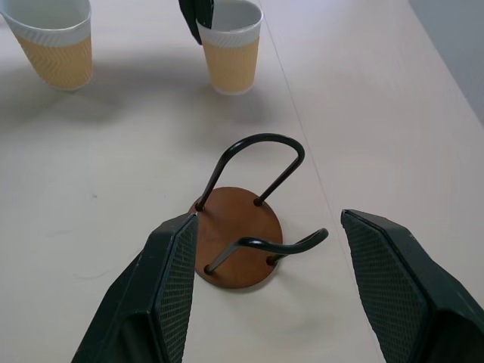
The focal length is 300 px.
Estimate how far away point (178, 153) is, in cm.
32.8
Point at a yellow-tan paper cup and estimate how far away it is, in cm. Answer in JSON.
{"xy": [231, 43], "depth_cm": 30.9}
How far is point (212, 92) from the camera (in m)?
0.38
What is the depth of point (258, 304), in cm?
28.2
